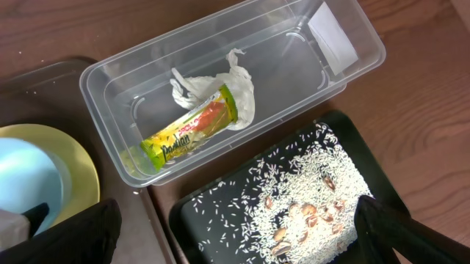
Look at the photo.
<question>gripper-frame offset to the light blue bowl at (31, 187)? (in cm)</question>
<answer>Left: 25.8 centimeters, down: 12.0 centimeters, forward: 17.0 centimeters</answer>
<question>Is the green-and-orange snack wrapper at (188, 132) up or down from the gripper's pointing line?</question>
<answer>Down</answer>
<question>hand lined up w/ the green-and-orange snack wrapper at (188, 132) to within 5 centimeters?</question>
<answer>No</answer>
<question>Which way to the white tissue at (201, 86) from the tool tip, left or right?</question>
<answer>Left</answer>
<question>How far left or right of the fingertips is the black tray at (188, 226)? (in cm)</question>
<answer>Left: 6.0 centimeters</answer>
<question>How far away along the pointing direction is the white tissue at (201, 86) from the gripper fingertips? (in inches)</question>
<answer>9.5 inches</answer>
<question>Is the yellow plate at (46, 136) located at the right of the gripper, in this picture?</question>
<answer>No</answer>
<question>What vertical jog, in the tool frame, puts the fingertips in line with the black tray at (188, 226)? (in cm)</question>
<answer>Down: 17.4 centimeters</answer>
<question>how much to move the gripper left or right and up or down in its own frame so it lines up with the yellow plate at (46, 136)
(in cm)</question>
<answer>Left: 23.7 centimeters, down: 5.9 centimeters</answer>
